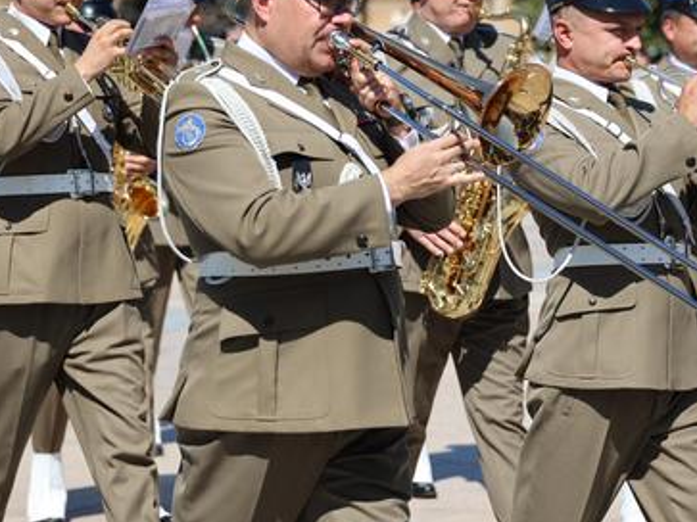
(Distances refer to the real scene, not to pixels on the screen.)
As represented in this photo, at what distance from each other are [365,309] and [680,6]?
494 cm

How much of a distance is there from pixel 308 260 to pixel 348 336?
0.29 m

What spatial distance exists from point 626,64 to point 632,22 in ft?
0.43

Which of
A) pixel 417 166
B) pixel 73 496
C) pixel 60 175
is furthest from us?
pixel 73 496

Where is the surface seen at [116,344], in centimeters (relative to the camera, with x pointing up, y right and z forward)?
(-28, -77, 1228)

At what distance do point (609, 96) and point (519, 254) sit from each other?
358cm

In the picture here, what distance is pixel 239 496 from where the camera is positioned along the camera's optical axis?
354 inches

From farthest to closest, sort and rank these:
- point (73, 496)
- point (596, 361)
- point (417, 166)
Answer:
point (73, 496) → point (596, 361) → point (417, 166)

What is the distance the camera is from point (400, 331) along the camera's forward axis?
9164mm

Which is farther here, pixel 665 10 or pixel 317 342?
pixel 665 10

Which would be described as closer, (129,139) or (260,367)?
(260,367)

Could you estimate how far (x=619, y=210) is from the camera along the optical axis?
10.2 m

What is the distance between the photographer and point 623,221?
982cm

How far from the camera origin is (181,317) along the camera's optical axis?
2495cm

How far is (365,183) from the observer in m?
8.73

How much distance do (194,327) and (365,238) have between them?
75 centimetres

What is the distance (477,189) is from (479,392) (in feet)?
5.40

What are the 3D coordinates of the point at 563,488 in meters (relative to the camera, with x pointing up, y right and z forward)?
(-0.63, 0.59, 10.27)

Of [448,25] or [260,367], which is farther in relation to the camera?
[448,25]

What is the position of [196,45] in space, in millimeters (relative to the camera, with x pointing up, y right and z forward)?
(1033, -725, 17800)

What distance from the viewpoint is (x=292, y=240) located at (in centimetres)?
862

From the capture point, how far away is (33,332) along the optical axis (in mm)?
12148

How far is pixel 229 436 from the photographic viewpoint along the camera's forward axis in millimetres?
9020
